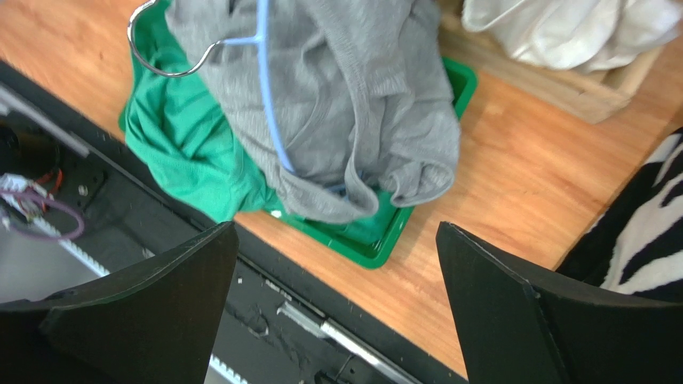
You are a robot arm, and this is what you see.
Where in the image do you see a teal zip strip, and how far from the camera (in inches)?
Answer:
I can't tell, because I don't see any teal zip strip.
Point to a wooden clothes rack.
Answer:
I can't find the wooden clothes rack in this picture.
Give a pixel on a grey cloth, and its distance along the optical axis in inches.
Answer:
(361,88), 12.2 in
